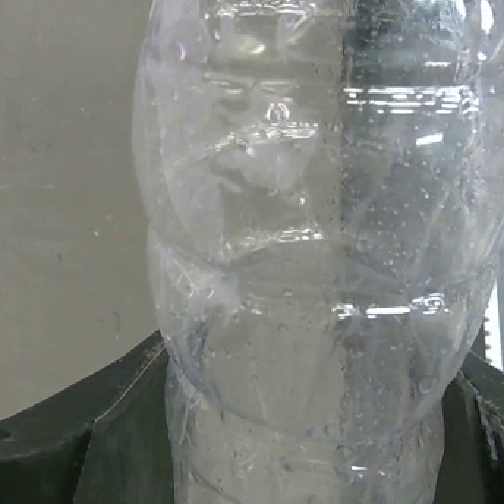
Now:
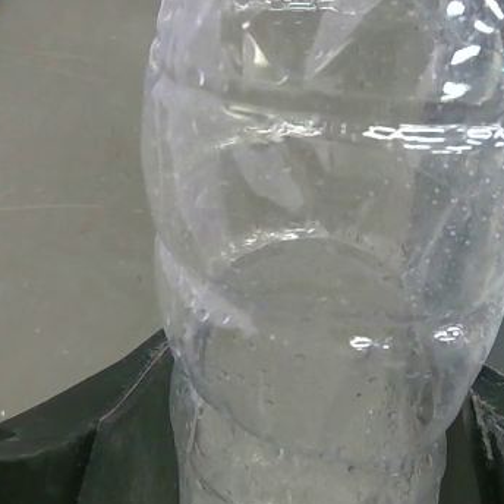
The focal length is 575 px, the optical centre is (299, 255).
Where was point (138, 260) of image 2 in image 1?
[56, 238]
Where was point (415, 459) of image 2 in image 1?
moved
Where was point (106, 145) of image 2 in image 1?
[4, 120]
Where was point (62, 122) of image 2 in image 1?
out of view
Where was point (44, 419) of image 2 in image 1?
on the gripper
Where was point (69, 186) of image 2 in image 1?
out of view
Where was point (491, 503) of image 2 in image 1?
on the gripper
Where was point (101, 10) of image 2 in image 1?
out of view
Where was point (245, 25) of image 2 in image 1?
moved
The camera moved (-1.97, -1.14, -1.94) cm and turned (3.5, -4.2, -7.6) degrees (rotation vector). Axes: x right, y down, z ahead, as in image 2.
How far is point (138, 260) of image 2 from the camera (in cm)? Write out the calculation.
In image 1: (56, 238)
Lens distortion: small
Corrected for the turn = (56, 238) rotated by (-3.5, 4.2, 7.6) degrees = (106, 245)
Disparity in x = 106 − 138 = -32 px
Pixels from centre = 106 − 299 = -193 px
Depth = (focal length × move right − pixels from centre × move ahead) / disparity = (575 × (-1.97) − (-193) × (-1.94)) / (-32) = (-1132.75 − 374.42) / (-32) = -1507.17 / (-32) = 47.1 cm
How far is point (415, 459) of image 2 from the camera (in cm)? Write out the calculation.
In image 1: it moved, so can't triangulate
Estimated depth ≈ 8.1 cm
